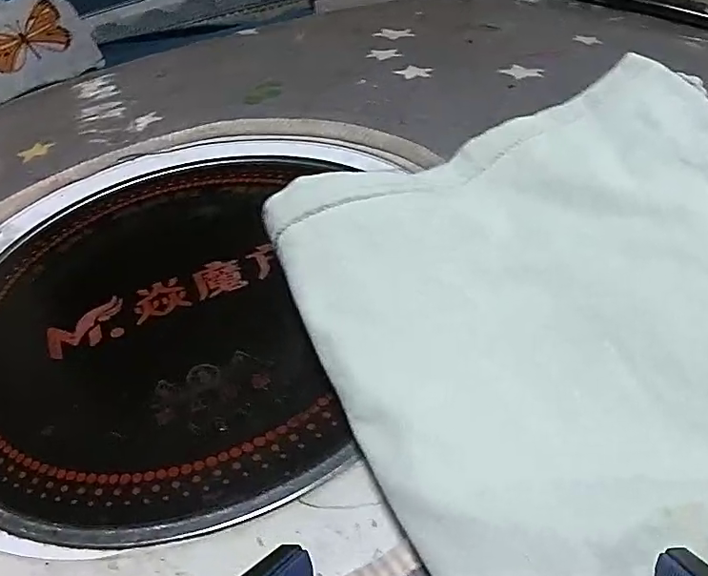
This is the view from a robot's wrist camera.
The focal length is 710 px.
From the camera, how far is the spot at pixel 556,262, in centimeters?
24.4 centimetres

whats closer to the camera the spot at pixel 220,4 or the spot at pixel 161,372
The spot at pixel 161,372

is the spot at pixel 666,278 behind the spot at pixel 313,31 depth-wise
No

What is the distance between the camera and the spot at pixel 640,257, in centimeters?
23.5 centimetres

